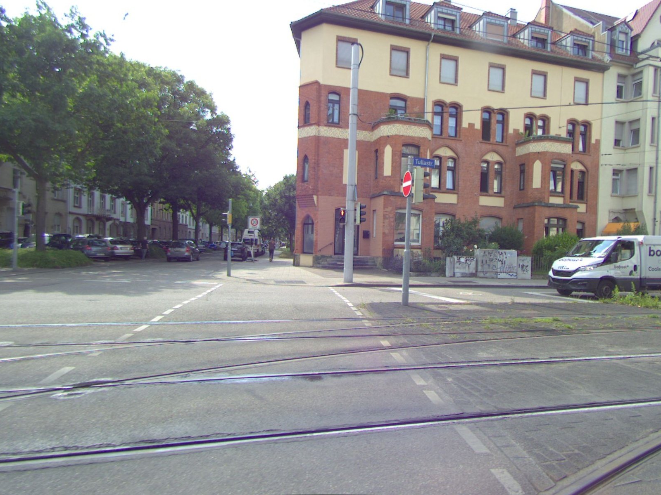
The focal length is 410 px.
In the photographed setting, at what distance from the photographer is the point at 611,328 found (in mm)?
7754

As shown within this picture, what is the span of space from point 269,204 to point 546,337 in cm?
4420

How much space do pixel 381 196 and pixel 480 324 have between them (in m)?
16.5

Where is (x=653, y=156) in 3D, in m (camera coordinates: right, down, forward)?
(23.44, -6.39, 29.65)

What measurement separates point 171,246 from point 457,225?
1966 cm

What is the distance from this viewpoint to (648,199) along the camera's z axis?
97.3 feet

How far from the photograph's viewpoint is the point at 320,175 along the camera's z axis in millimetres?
24593

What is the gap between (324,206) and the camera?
81.1 feet

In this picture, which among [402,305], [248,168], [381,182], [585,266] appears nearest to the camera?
[402,305]

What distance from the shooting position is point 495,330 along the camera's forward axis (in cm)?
722

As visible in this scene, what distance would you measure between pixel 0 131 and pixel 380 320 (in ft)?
59.3

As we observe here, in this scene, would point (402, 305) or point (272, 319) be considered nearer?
point (272, 319)

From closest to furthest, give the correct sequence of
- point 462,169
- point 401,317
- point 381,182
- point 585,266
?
point 401,317, point 585,266, point 381,182, point 462,169

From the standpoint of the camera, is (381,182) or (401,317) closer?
(401,317)

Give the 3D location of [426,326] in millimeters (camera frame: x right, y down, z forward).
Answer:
(1753, 1383, 7431)

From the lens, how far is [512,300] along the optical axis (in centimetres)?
1118

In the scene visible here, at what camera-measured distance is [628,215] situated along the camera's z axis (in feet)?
101

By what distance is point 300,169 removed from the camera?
25.0 metres

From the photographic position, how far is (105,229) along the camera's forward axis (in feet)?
192

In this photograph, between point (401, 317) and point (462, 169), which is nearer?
point (401, 317)

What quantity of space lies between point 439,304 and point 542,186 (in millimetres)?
20729

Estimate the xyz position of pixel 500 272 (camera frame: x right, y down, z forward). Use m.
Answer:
(8.63, 1.21, 20.73)

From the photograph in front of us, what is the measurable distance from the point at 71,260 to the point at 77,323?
56.5 ft
